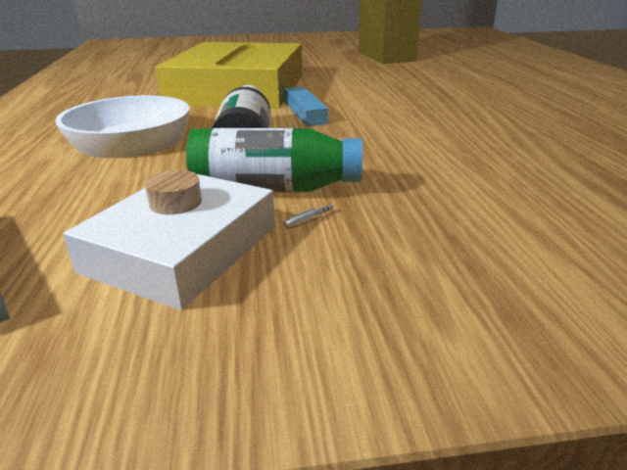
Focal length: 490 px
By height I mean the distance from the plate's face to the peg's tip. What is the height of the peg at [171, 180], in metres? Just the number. 0.014
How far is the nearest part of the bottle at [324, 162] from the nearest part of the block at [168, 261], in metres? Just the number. 0.004
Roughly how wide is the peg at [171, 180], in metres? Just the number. 0.030
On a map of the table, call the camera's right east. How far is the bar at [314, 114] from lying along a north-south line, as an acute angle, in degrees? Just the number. 16
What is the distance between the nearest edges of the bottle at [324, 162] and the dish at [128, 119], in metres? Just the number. 0.065
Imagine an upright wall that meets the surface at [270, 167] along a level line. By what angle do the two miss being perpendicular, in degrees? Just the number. 81
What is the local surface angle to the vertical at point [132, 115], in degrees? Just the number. 26
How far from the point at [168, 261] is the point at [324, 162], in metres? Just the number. 0.136
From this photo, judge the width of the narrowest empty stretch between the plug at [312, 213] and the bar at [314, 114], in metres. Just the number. 0.176
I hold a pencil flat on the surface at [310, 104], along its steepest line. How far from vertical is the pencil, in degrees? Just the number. 90
